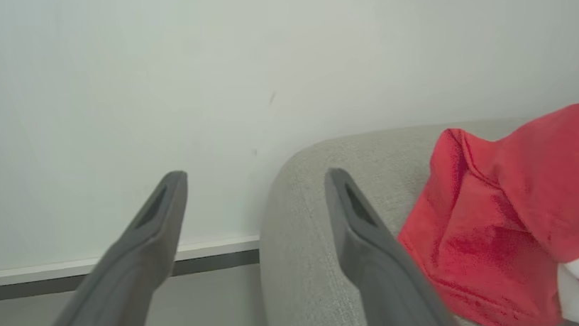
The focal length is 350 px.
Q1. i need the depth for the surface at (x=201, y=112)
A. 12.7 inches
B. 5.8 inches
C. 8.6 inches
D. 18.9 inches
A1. D

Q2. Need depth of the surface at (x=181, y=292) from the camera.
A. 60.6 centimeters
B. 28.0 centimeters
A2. A

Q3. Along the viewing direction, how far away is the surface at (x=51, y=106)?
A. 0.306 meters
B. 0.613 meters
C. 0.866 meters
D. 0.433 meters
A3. D

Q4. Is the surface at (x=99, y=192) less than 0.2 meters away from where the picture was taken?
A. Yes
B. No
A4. B

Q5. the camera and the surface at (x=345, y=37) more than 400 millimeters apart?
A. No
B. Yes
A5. B

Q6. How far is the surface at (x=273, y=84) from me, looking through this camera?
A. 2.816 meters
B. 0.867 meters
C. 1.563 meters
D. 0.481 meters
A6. D

